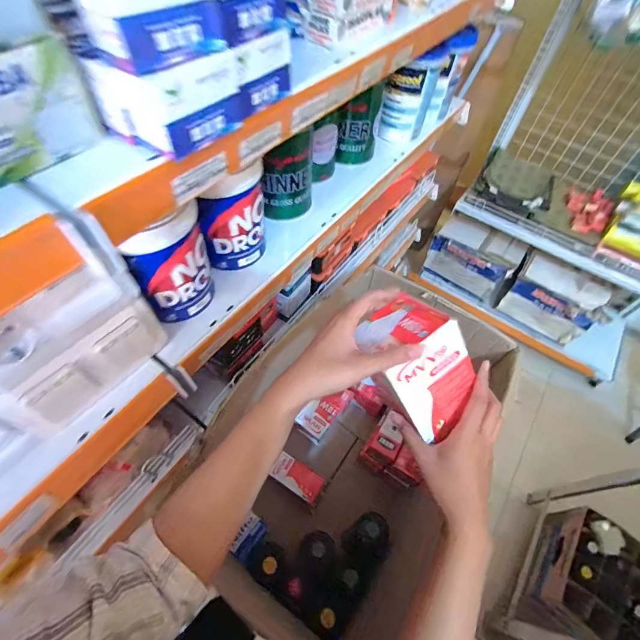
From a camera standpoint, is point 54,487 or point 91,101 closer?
point 91,101

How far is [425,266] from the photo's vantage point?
175.0 centimetres

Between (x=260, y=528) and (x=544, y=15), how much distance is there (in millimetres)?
2387

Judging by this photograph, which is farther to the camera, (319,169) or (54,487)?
(319,169)

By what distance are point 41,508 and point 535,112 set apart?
195.2 cm

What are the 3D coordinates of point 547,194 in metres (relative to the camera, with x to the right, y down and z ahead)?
(0.899, -0.496, 1.384)

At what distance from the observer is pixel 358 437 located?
943 millimetres

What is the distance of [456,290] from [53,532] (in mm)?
1703

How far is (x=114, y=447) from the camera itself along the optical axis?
37.5cm

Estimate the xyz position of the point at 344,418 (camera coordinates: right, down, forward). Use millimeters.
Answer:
(69, 272, 967)

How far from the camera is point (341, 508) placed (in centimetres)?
84.6

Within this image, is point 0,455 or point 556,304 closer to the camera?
point 0,455

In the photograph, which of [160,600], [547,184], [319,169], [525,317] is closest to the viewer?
[160,600]

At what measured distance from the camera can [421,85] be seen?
2.085ft

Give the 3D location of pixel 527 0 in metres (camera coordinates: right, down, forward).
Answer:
(0.963, -1.482, 1.628)

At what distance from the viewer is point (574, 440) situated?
5.391ft

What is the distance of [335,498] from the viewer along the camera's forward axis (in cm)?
86.2

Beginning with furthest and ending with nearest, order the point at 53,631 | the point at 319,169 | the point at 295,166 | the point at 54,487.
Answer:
the point at 319,169, the point at 295,166, the point at 54,487, the point at 53,631

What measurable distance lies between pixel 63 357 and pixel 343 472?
0.745 metres

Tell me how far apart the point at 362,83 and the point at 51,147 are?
34.0cm

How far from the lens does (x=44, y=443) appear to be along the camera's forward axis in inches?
13.82

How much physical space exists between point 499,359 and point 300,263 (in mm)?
405

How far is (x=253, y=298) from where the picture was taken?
47.1cm
